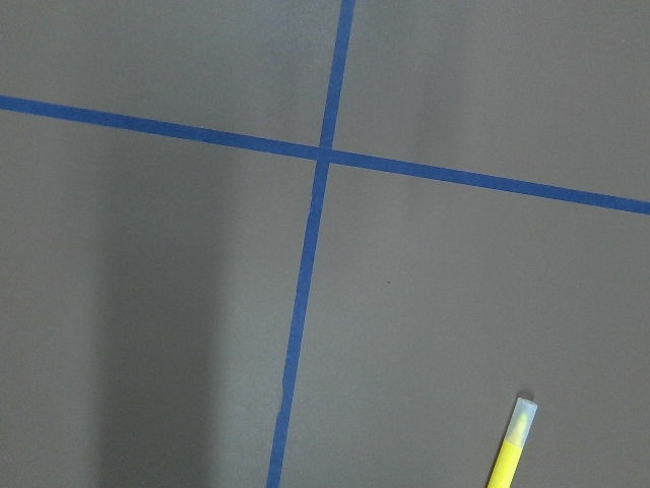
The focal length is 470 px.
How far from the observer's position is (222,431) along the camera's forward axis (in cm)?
37.0

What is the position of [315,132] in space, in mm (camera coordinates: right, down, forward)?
(-8, -85, 362)

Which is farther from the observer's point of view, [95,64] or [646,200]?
[646,200]

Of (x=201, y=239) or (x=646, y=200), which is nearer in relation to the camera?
(x=201, y=239)

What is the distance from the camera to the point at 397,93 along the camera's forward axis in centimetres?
36.5

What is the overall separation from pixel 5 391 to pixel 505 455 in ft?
1.306

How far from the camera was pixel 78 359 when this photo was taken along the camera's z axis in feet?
1.174

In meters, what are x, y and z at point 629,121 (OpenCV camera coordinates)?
(0.249, -0.099, 0.382)

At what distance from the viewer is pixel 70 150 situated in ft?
1.142

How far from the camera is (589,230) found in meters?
0.385

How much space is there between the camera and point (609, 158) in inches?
15.04

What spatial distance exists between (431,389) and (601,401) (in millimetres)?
148

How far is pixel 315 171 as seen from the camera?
36.4 cm

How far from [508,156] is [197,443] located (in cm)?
33.6

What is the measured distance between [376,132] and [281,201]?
0.299 ft

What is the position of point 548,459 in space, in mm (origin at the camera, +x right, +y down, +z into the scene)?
(189, 183, 394)

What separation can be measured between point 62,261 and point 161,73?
160 millimetres

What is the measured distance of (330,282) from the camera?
0.370m

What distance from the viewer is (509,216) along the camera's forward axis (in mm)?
378

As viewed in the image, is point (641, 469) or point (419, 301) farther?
point (641, 469)

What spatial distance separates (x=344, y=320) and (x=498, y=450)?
171 millimetres
